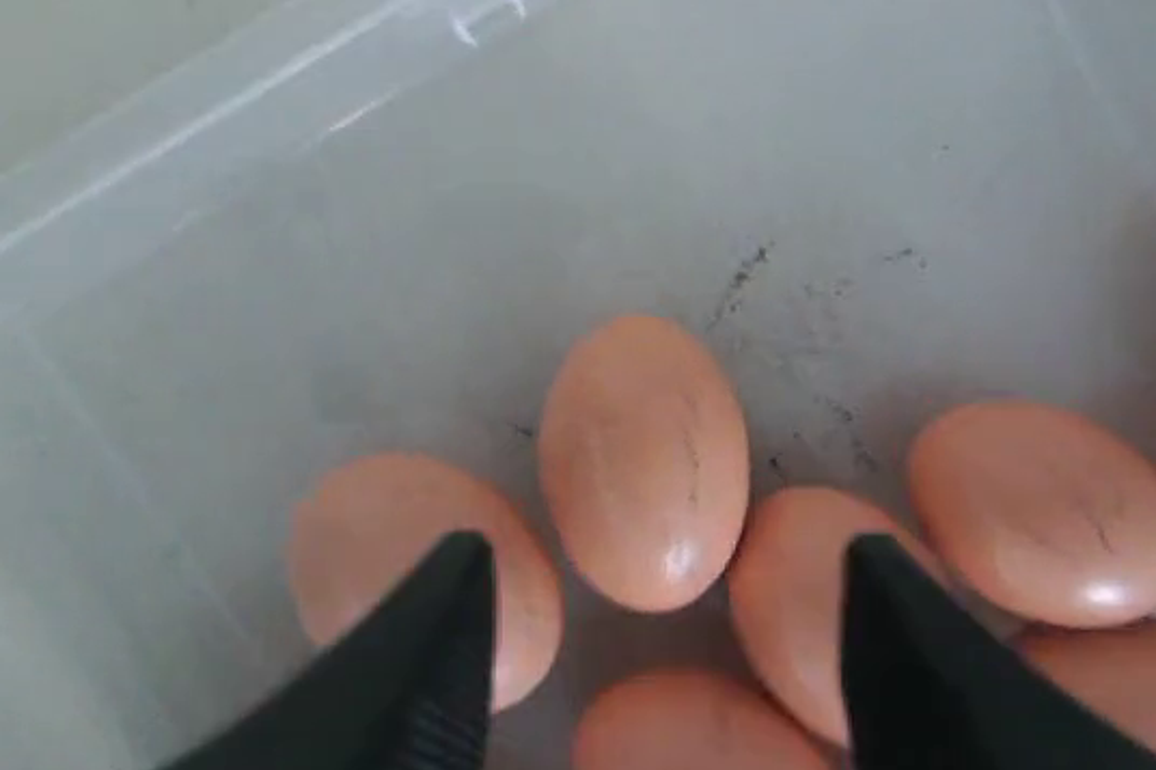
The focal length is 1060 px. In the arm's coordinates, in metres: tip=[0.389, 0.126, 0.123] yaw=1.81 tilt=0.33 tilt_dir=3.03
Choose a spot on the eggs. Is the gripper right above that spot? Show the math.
Eggs: pixel (645, 464)
Where the gripper would land: (628, 476)
Gap right in the picture ≈ 0.003 m
Gap up in the picture ≈ 0.001 m
Picture right, in the arm's axes = (cos(yaw), sin(yaw)) = (cos(1.81), sin(1.81)) = (-0.237, 0.972)
Picture up, in the arm's axes = (-sin(yaw), cos(yaw)) = (-0.972, -0.237)
Move = gap right * picture right + gap up * picture up = 0.003 * (-0.237, 0.972) + 0.001 * (-0.972, -0.237) = (-0.002, 0.003) m
Goal = tip + move = (0.389, 0.126) + (-0.002, 0.003) = (0.387, 0.129) m
Distance to move = sqrt((-0.002)^2 + 0.003^2) = 0.004 m
Lined up (within 0.02 m)? 0.004 < 0.02, so yes
